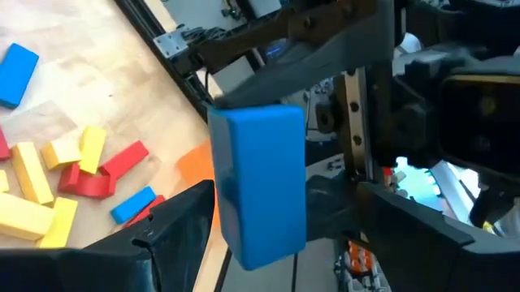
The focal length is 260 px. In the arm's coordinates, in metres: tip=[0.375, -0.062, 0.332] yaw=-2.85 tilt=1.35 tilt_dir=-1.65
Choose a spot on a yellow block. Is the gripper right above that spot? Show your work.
Yellow block: pixel (31, 178)
Where the gripper would land: (286, 194)
Gap right in the image ≈ -0.027 m
Gap up in the image ≈ 0.127 m
Image right, in the arm's axes = (cos(yaw), sin(yaw)) = (cos(-2.85), sin(-2.85)) = (-0.958, -0.287)
Image up, in the arm's axes = (-sin(yaw), cos(yaw)) = (0.287, -0.958)
Move = gap right × image right + gap up × image up = -0.027 × (-0.958, -0.287) + 0.127 × (0.287, -0.958) = (0.062, -0.114) m
New position = tip + move = (0.375, -0.062) + (0.062, -0.114) = (0.437, -0.176) m
Distance to move = √(0.062² + (-0.114)²) = 0.130 m
Lined up (within 0.02 m)? 0.130 ≥ 0.02, so no
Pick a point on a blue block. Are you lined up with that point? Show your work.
Blue block: pixel (257, 134)
Where the gripper would land: (286, 194)
Gap right in the image ≈ -0.032 m
Gap up in the image ≈ 0.003 m
Image right, in the arm's axes = (cos(yaw), sin(yaw)) = (cos(-2.85), sin(-2.85)) = (-0.958, -0.287)
Image up, in the arm's axes = (-sin(yaw), cos(yaw)) = (0.287, -0.958)
Move = gap right × image right + gap up × image up = -0.032 × (-0.958, -0.287) + 0.003 × (0.287, -0.958) = (0.032, 0.006) m
New position = tip + move = (0.375, -0.062) + (0.032, 0.006) = (0.407, -0.056) m
Distance to move = √(0.032² + 0.006²) = 0.033 m
Lined up (within 0.02 m)? 0.033 ≥ 0.02, so no
